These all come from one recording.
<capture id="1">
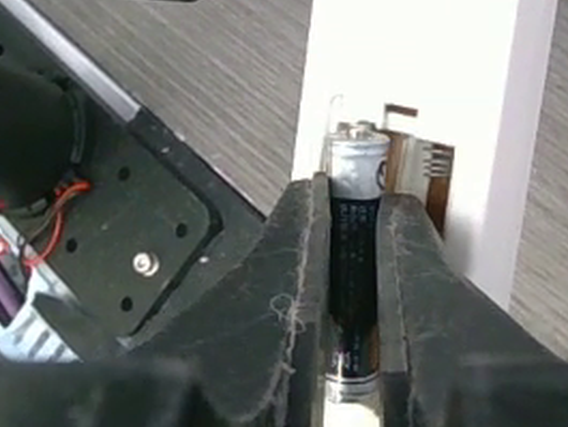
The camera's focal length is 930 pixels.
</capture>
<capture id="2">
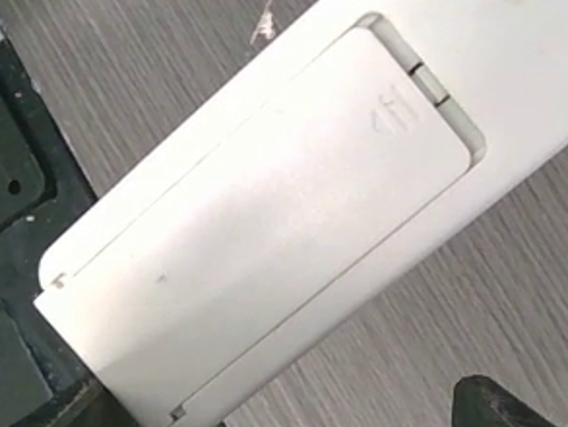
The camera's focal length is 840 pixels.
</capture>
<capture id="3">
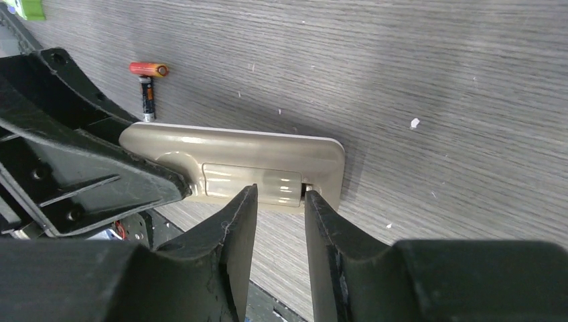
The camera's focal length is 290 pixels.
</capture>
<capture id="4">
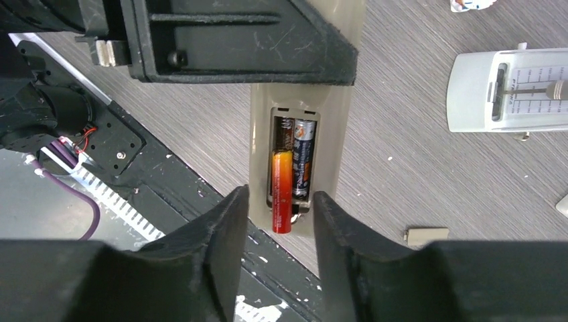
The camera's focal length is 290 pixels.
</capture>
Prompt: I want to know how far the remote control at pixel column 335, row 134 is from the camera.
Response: 14 cm

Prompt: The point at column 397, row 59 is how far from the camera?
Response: 35 cm

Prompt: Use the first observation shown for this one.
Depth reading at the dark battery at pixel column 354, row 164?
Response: 14 cm

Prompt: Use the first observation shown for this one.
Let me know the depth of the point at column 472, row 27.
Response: 13 cm

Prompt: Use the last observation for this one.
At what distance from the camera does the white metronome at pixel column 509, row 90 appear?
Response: 28 cm

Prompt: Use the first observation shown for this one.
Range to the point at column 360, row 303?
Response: 13 cm

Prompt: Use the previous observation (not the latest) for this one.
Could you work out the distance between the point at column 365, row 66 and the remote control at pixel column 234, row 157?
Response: 8 cm

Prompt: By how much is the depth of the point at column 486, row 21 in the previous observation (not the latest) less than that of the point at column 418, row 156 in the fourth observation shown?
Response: 26 cm

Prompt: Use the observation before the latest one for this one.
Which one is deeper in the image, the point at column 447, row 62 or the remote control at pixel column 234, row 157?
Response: the remote control at pixel column 234, row 157

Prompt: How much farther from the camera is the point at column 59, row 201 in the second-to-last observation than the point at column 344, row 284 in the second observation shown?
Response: 5 cm

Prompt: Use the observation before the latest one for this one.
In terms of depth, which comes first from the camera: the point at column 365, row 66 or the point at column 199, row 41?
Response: the point at column 365, row 66

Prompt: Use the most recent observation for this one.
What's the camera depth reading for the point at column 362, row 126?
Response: 37 cm

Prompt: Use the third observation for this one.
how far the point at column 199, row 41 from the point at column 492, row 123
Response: 18 cm

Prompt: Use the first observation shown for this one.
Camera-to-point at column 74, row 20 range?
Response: 45 cm

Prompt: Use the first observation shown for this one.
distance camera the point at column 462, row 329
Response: 9 cm

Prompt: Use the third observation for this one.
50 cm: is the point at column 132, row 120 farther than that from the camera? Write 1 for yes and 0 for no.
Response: 0

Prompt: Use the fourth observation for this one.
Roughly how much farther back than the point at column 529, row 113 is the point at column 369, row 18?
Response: 8 cm

